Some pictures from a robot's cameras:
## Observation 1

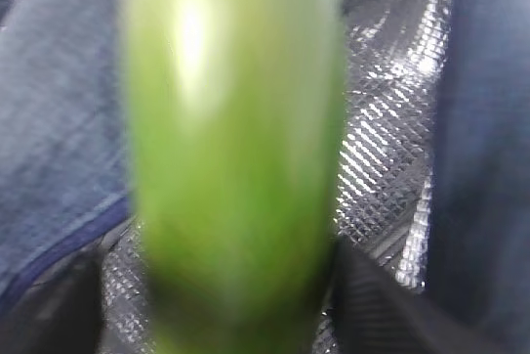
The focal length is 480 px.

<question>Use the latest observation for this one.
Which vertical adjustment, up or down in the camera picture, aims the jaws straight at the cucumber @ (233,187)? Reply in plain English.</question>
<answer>Up, in its own frame.</answer>
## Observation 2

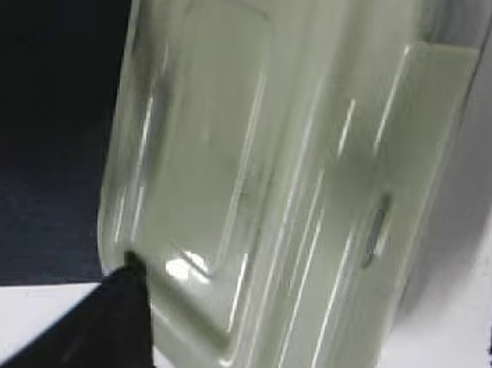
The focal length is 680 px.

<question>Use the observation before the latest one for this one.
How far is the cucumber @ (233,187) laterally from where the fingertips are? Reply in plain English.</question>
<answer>0.003 meters to the right.</answer>
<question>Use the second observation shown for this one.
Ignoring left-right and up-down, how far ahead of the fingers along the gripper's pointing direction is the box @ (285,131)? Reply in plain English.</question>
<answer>Estimated 0.045 meters.</answer>
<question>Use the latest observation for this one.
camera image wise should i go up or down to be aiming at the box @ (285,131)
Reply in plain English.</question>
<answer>Up, in the camera frame.</answer>
